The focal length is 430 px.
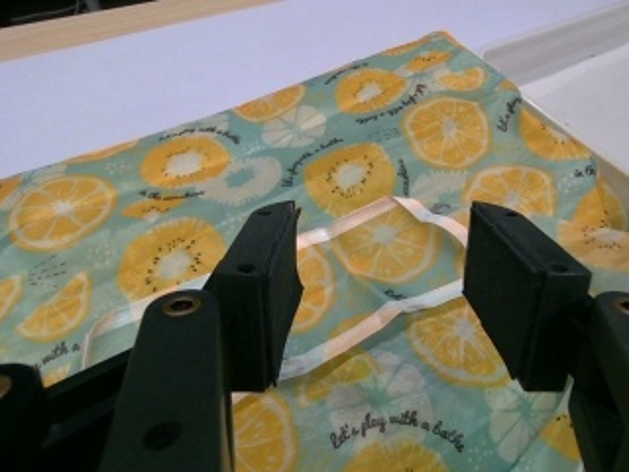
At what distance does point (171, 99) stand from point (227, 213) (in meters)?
0.150

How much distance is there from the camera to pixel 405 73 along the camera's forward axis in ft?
0.889

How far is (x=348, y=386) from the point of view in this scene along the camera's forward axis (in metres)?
0.171

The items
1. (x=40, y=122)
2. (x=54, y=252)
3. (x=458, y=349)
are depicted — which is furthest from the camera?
(x=40, y=122)

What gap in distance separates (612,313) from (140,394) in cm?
7.4

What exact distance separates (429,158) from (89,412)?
0.200m

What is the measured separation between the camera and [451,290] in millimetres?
192

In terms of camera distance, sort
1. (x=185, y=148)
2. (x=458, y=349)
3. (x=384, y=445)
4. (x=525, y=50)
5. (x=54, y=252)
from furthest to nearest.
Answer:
(x=525, y=50) → (x=185, y=148) → (x=54, y=252) → (x=458, y=349) → (x=384, y=445)

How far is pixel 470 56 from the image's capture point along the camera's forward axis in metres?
0.270

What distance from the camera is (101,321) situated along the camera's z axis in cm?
17.4

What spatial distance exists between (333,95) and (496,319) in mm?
214

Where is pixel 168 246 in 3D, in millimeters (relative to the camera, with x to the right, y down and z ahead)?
(-67, 5, 204)

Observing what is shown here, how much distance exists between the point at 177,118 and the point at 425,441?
253 mm

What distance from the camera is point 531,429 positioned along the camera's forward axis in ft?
0.533

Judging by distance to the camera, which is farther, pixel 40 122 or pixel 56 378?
pixel 40 122

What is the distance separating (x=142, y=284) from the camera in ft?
0.652

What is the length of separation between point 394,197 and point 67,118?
231 millimetres

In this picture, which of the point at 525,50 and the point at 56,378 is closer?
the point at 56,378

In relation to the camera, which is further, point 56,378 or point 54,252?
point 54,252

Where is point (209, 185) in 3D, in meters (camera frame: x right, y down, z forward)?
(-0.054, -0.026, 0.228)

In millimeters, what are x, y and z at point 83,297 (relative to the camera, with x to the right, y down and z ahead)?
(-101, 27, 197)

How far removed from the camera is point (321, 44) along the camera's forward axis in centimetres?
36.9

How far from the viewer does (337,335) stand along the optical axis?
18.0 cm
